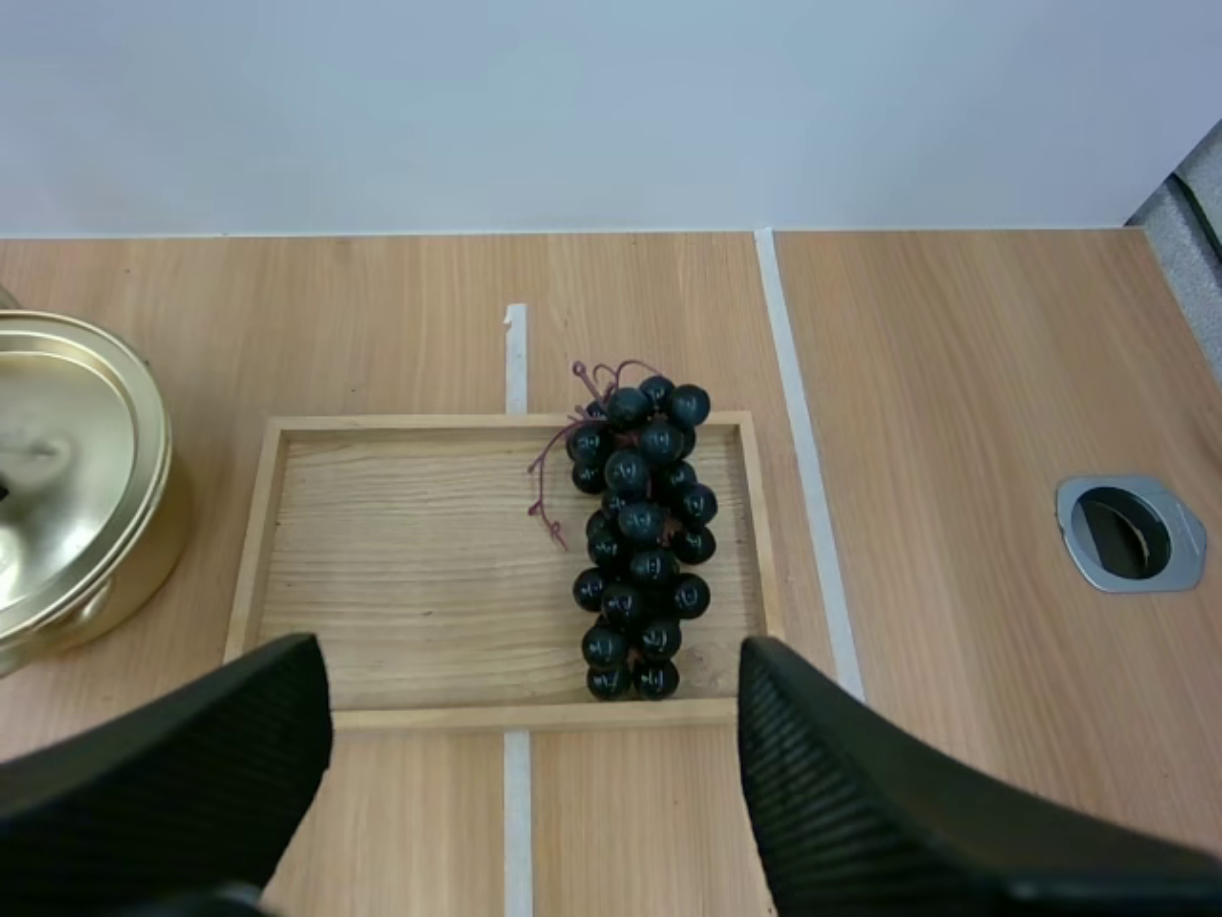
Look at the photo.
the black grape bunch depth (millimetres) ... 352
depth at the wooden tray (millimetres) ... 374
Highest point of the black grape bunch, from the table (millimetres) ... 75
